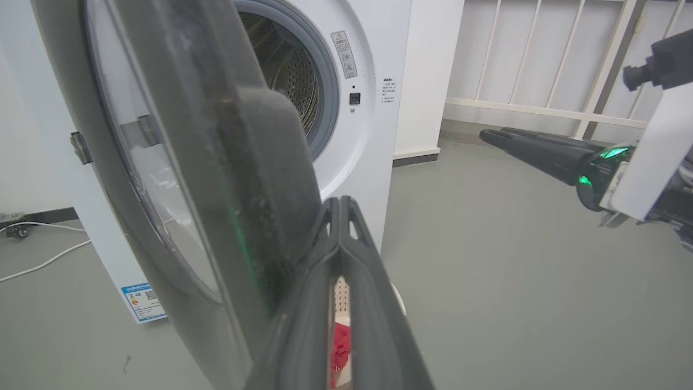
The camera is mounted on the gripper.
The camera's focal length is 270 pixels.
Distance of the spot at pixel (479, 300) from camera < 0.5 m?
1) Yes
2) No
2) No
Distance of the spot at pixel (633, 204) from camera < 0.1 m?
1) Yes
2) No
2) No
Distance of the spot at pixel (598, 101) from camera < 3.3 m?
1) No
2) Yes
2) Yes
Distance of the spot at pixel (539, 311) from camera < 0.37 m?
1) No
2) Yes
1) No
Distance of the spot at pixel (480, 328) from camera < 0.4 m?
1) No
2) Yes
1) No
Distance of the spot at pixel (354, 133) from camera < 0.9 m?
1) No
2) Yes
2) Yes
